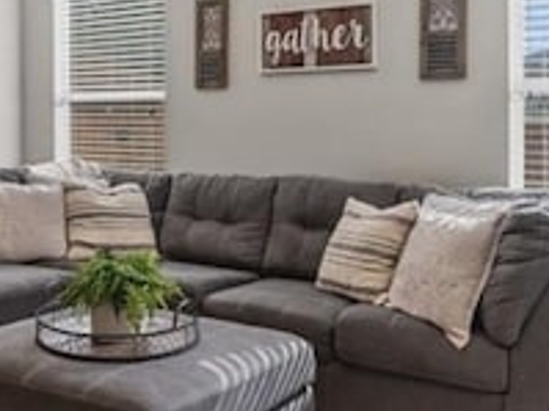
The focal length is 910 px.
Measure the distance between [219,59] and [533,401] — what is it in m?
2.46

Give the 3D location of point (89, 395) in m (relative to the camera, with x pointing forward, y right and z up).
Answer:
(2.21, -0.46, -0.47)

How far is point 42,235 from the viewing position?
4.09 metres

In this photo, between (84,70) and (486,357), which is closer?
(486,357)

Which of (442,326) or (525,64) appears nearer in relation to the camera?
(442,326)

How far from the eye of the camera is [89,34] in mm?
5297

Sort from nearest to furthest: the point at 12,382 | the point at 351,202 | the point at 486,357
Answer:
1. the point at 12,382
2. the point at 486,357
3. the point at 351,202

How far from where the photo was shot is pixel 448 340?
3091 mm

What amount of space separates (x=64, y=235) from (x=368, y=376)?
5.41 feet

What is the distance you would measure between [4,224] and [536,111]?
231cm

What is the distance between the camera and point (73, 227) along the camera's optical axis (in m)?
4.22

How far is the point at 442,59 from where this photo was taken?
4.15m

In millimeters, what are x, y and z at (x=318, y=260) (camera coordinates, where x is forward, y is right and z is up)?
(3920, 166, -230)

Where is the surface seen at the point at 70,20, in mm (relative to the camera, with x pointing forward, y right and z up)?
(5362, -1223, 1113)

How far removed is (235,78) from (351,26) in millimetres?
683

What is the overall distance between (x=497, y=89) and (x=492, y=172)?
1.13 ft

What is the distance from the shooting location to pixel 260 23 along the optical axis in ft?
15.3

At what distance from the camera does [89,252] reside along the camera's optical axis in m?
4.16

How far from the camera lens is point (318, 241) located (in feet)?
13.0

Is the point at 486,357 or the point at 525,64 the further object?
the point at 525,64

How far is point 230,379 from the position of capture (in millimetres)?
2434

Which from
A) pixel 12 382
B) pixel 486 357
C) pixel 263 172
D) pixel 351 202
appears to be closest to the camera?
pixel 12 382

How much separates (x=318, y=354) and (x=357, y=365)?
5.5 inches
